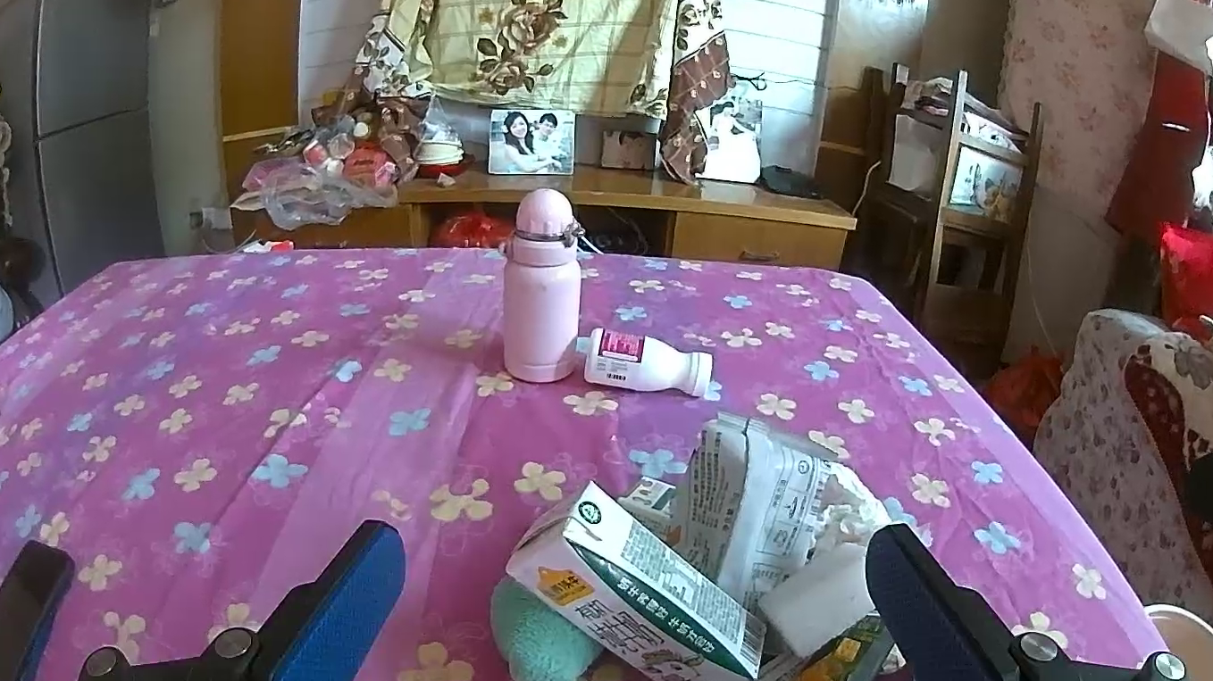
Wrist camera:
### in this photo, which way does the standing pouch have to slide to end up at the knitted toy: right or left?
left

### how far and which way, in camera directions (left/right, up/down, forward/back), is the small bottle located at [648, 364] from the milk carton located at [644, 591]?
7 mm right, then 99 mm up, then 258 mm forward

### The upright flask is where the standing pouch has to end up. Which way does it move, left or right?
left

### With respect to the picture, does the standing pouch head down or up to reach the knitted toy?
down

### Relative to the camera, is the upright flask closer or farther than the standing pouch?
farther

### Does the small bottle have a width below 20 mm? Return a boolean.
false

